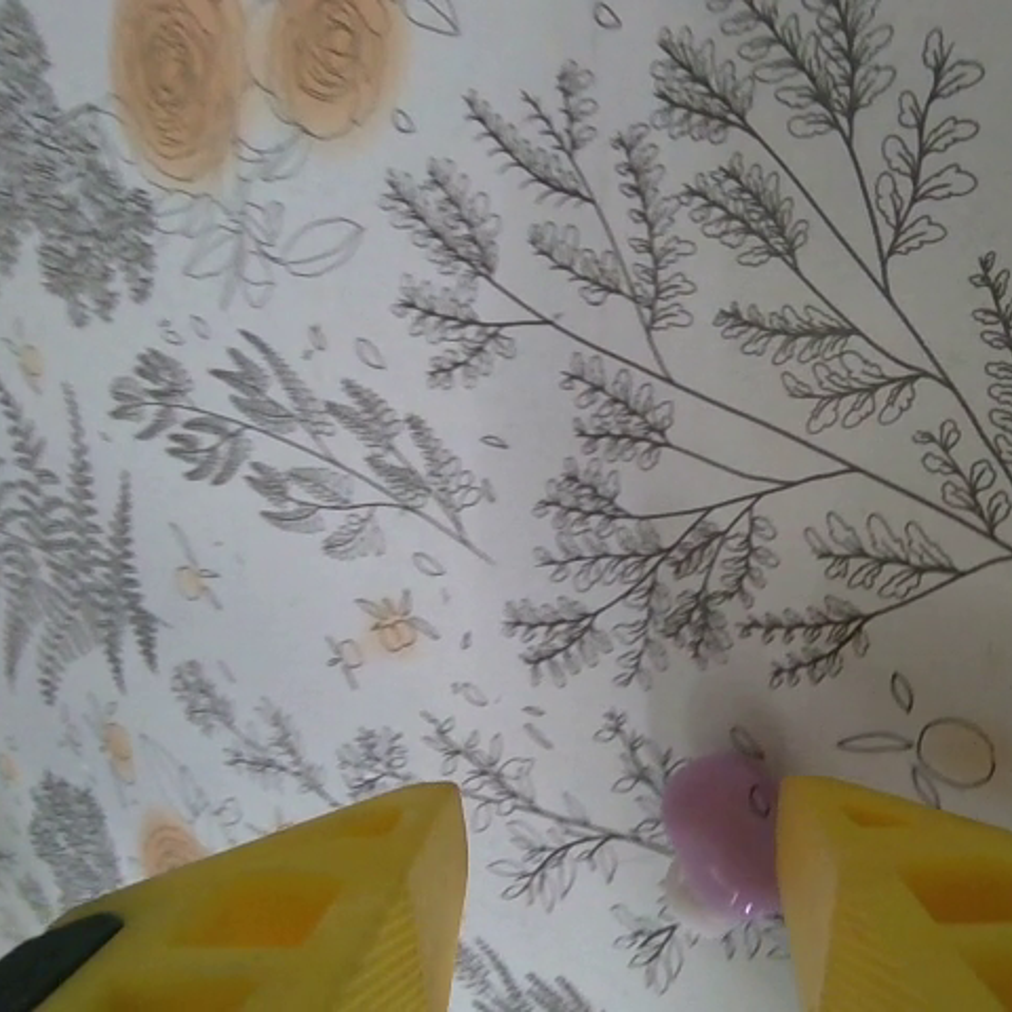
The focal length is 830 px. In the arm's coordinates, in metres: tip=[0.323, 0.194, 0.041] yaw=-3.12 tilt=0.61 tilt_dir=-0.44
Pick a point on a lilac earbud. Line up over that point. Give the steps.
Lilac earbud: at (719, 806)
Where the gripper would land: (724, 724)
Offset right in the picture ≈ 0.003 m
Offset up in the picture ≈ -0.009 m
Picture right, in the arm's axes = (cos(yaw), sin(yaw)) = (cos(-3.12), sin(-3.12)) = (-1.000, -0.022)
Picture up, in the arm's axes = (-sin(yaw), cos(yaw)) = (0.022, -1.000)
Move = offset right · picture right + offset up · picture up = 0.003 · (-1.000, -0.022) + (-0.009) · (0.022, -1.000) = (-0.003, 0.009) m
New position = tip + move = (0.323, 0.194) + (-0.003, 0.009) = (0.320, 0.203) m
Distance to move = √((-0.003)² + 0.009²) = 0.009 m
Lined up to begin with (within 0.02 m)? 0.009 < 0.02, so yes
